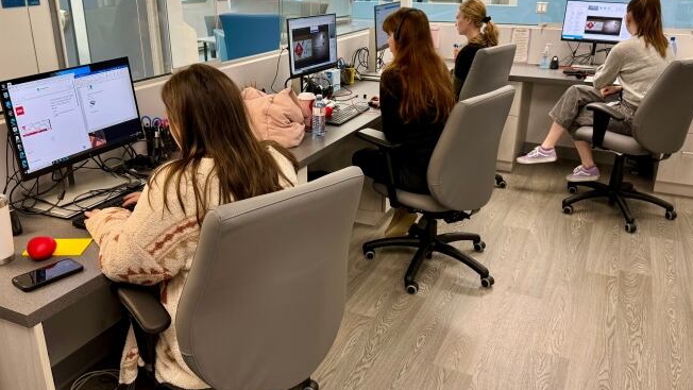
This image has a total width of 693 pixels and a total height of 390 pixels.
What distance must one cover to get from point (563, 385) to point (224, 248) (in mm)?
1560

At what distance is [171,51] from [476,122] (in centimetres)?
201

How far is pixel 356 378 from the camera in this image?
221 centimetres

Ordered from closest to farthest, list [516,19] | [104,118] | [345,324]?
[104,118] < [345,324] < [516,19]

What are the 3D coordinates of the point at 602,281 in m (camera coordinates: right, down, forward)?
(1.23, 0.41, 2.90)

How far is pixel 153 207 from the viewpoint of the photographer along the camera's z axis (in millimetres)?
1392

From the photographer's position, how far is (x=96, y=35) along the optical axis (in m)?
3.15

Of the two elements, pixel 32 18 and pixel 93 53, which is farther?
pixel 93 53

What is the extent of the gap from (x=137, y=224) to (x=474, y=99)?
136 centimetres

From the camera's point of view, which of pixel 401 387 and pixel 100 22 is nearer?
pixel 401 387

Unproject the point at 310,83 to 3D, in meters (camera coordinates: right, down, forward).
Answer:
(-0.20, -0.62, 3.34)

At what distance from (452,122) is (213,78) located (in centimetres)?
111

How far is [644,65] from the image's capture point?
3.39m

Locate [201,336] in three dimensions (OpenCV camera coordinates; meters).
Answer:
(-0.31, 0.31, 1.31)

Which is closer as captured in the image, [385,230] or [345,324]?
[345,324]

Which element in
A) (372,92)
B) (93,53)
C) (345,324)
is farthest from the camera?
(372,92)

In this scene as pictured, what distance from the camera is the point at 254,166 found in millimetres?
1453

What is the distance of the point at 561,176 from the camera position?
435cm

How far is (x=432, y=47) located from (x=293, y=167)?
131 cm

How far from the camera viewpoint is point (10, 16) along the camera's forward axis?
2328 millimetres

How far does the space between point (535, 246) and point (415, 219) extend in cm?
66

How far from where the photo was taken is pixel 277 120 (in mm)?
2573

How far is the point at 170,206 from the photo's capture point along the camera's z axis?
1.39 meters
